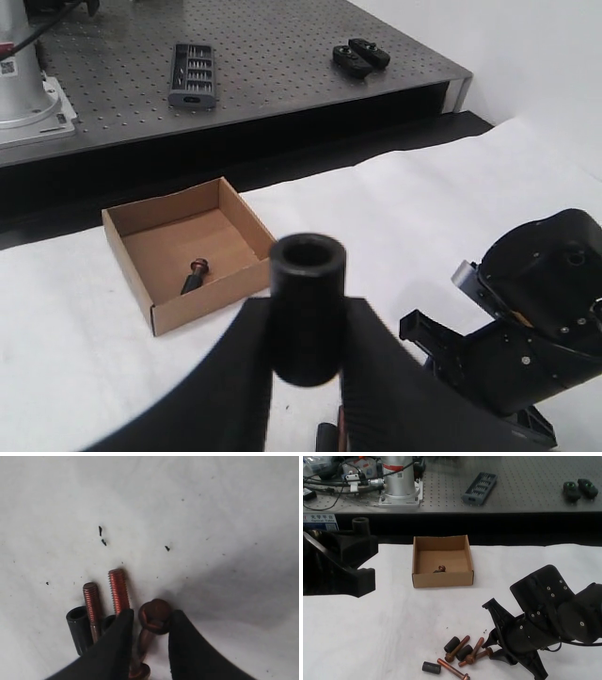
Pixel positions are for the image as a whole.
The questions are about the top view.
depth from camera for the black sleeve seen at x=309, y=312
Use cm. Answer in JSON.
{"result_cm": 10.3}
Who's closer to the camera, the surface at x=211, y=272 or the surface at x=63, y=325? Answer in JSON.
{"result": "surface at x=63, y=325"}
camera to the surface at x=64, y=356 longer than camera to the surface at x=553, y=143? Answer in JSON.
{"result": false}
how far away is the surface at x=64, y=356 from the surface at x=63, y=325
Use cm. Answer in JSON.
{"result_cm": 3.5}
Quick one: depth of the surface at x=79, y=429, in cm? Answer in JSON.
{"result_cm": 38.9}
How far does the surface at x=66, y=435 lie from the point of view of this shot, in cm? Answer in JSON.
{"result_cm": 38.4}
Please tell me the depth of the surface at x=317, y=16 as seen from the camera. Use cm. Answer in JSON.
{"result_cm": 105.3}
